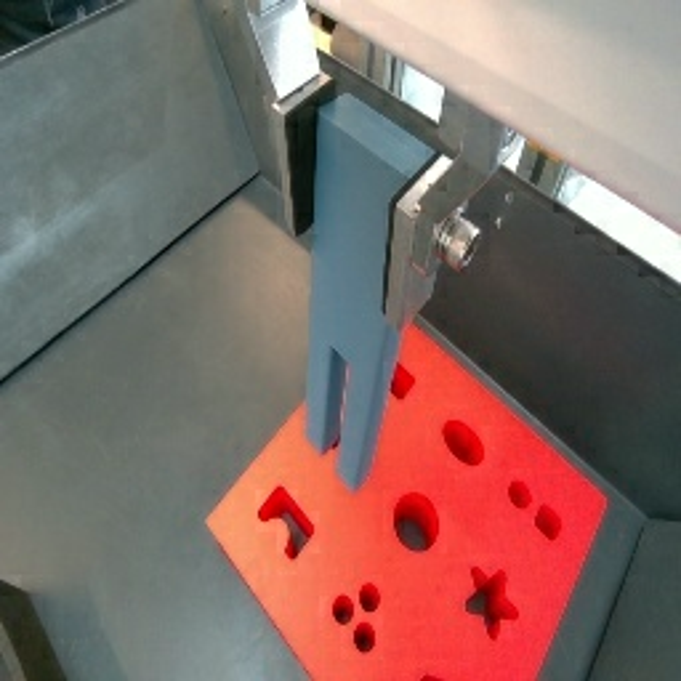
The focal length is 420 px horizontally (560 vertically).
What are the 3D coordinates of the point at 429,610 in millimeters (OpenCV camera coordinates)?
(68, 143, 290)

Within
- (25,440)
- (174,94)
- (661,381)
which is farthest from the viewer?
(174,94)

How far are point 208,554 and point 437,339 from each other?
282 mm

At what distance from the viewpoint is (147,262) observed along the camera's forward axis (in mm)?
502

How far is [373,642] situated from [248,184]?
17.69 inches

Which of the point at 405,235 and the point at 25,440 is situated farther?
the point at 25,440

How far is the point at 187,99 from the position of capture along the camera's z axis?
0.529 metres

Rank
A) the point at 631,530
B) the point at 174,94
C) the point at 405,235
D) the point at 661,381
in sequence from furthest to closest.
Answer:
1. the point at 174,94
2. the point at 631,530
3. the point at 661,381
4. the point at 405,235

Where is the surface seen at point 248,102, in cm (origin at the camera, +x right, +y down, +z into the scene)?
(-11.0, -23.4, 54.2)

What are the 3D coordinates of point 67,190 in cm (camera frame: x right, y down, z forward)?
(-29.7, -12.6, 46.0)

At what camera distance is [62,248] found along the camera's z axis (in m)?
0.457

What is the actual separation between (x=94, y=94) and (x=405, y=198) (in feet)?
1.643

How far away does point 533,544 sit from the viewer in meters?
0.310

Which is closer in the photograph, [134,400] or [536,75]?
[536,75]

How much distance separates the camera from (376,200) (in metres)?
0.130

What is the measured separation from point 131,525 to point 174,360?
0.433 ft

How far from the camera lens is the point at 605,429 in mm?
364

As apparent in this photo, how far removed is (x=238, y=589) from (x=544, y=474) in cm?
26.0

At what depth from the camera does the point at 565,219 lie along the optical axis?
0.311m

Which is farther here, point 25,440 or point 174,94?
point 174,94

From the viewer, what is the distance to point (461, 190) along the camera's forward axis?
0.109 metres

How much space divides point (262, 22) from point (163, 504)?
1.114 ft

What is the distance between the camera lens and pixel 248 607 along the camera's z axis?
33.6 cm
